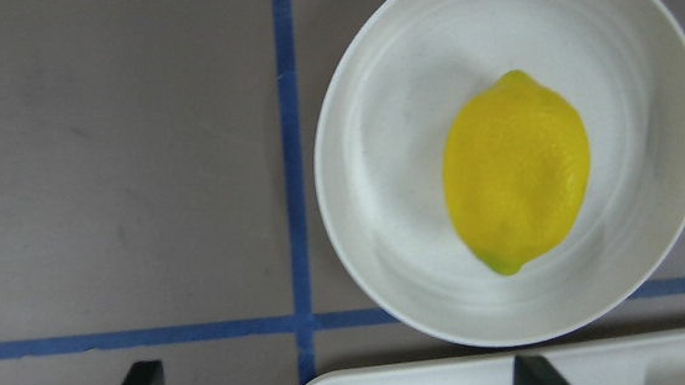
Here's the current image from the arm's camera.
Gust hitting the lemon @ (516, 154) on its centre-facing side: would it move right or left in the photo?
Right
Would the lemon @ (516, 154) get closer to the centre if the camera's view shifted left?
No
